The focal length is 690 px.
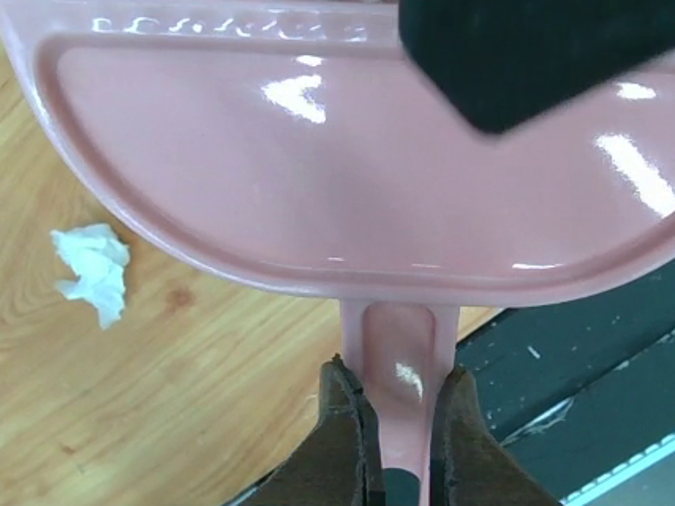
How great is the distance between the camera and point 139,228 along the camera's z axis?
120mm

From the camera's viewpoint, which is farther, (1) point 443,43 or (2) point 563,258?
(2) point 563,258

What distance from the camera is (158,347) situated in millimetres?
406

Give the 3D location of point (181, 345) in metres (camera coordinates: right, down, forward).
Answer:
(-0.089, 0.054, 0.404)

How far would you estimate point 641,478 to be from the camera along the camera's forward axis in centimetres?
37.8

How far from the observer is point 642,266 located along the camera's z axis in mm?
112

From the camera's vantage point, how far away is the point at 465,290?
0.121 metres

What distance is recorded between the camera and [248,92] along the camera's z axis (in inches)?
4.20

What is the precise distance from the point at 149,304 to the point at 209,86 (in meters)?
0.309

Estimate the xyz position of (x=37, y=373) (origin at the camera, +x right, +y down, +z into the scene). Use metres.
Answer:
(-0.177, 0.073, 0.423)

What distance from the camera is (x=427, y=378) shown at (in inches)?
5.13

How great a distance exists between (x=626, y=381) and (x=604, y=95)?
30.5cm

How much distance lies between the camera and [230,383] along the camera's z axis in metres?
0.406

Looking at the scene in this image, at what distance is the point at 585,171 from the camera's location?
10.6 cm

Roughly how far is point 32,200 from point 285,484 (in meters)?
0.351

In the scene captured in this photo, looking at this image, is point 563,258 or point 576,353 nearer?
point 563,258

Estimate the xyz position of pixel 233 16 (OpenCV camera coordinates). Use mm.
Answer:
(-14, -33, 101)

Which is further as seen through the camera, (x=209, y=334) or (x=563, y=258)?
(x=209, y=334)

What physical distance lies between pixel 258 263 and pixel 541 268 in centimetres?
5.0

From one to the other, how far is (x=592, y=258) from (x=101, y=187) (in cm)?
8.3

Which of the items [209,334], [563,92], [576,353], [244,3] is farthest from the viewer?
[209,334]

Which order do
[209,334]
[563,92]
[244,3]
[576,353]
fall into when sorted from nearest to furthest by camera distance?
[563,92] → [244,3] → [576,353] → [209,334]

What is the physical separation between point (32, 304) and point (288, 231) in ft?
1.103
